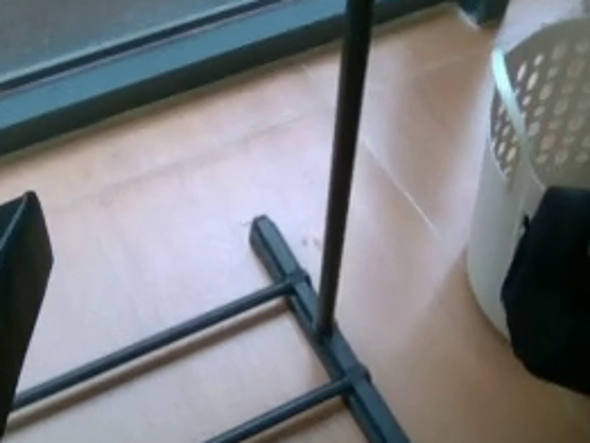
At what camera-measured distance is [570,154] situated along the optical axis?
1.032 meters

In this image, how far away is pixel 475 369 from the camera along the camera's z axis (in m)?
0.934

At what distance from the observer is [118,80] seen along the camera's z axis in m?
1.100

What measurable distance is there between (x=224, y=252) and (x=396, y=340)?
0.258 meters

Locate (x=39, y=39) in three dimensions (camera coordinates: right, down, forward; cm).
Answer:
(-36.7, -26.2, 106.7)

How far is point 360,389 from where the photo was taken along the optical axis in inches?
34.78

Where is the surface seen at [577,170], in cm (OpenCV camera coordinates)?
(39.4, -7.1, 104.7)

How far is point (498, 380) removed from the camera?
92.5cm

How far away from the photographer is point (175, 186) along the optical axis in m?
1.071

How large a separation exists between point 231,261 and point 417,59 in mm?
492

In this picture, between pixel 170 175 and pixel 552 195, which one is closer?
pixel 552 195

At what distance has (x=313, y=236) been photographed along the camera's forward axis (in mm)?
1037

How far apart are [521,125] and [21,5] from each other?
2.293 ft

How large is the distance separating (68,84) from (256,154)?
0.295m

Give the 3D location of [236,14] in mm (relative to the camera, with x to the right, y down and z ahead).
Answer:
(-92, -327, 1184)

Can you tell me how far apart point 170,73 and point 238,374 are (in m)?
0.474

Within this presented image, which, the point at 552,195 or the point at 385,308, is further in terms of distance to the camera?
the point at 385,308

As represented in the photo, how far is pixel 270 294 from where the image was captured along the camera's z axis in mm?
953

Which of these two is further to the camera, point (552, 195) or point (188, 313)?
point (188, 313)

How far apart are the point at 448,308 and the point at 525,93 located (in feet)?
0.948

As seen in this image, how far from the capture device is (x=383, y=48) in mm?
1252
